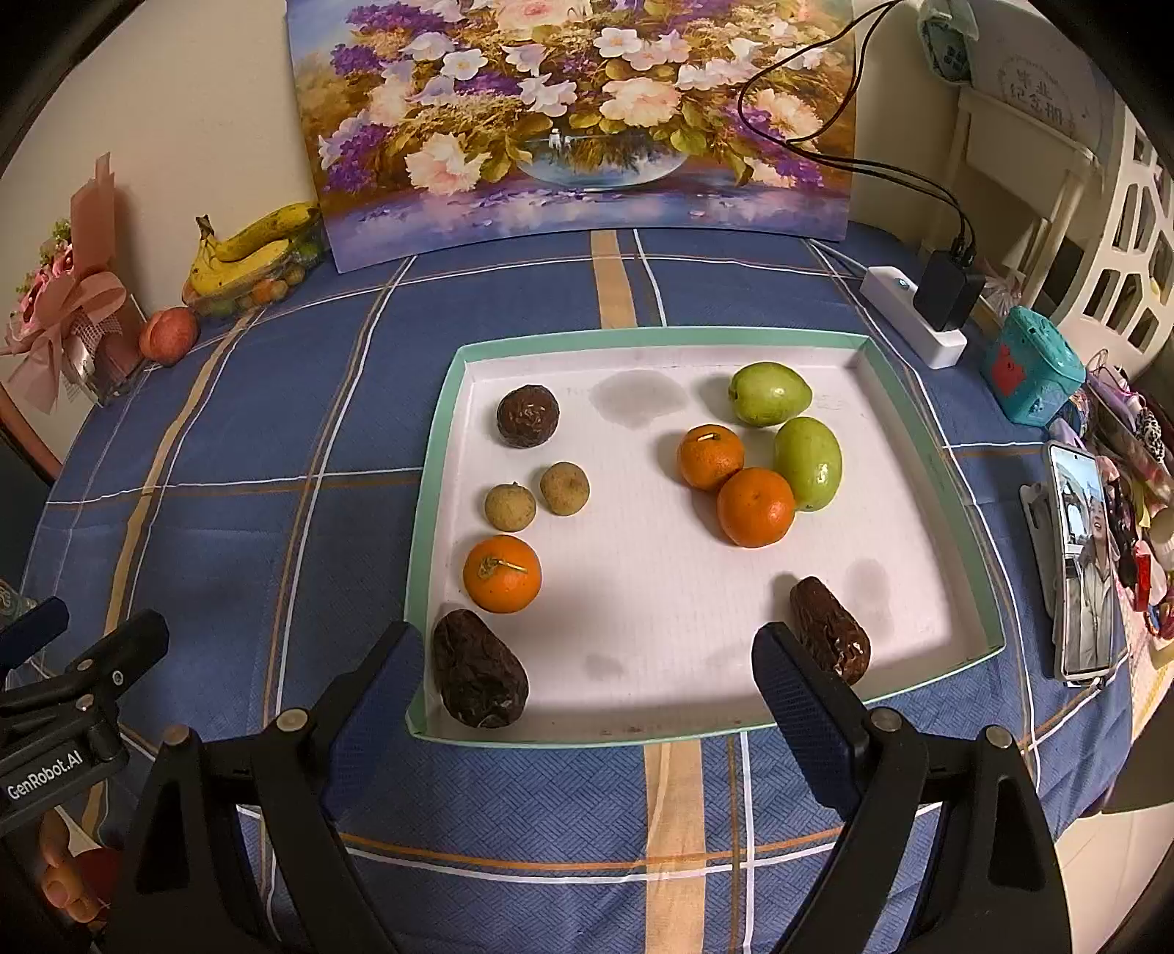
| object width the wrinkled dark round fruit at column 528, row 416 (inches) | 1.4 |
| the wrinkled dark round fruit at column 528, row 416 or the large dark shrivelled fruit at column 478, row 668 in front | large dark shrivelled fruit |
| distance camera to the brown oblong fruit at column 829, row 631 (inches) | 6.7 |
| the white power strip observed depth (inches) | 11.4 |
